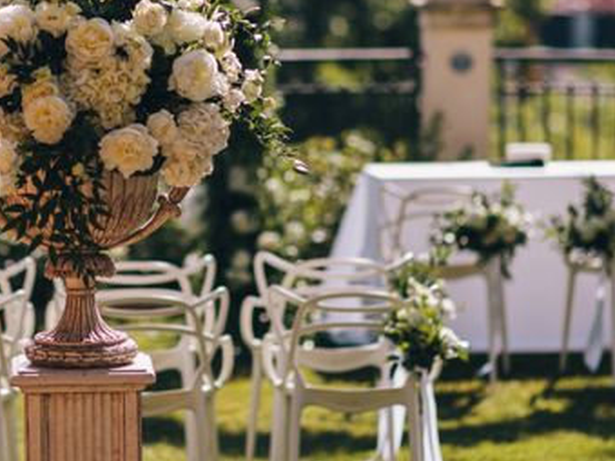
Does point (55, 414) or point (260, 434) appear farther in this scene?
point (260, 434)

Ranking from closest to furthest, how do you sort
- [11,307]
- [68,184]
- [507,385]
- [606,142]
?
[68,184] < [11,307] < [507,385] < [606,142]

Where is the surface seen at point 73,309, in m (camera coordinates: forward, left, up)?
(4.66, 0.60, -0.20)

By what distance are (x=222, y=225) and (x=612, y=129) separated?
870cm

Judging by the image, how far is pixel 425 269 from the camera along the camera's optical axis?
6540 mm

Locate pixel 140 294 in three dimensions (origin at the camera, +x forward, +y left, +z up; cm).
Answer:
(631, 57, -22)

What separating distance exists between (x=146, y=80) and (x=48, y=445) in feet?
3.14

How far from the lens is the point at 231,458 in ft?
25.0

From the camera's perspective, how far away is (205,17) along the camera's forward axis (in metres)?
4.62

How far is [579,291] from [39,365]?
5.33m

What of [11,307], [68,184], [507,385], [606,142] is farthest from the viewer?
[606,142]

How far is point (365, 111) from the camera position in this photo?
16.1m

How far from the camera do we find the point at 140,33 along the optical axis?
4.37 metres

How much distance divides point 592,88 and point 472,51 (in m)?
0.86

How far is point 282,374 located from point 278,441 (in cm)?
37

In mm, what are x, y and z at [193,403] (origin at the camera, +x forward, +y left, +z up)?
(6313, 392, -595)

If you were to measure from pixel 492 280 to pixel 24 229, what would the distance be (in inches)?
190

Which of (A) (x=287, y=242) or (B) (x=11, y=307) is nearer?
(B) (x=11, y=307)

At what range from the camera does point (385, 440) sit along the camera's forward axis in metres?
7.17

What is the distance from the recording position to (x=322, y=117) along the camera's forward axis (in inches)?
660

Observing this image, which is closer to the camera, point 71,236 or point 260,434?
point 71,236

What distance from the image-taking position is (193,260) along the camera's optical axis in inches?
289

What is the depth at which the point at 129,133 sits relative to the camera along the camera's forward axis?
4.28 meters
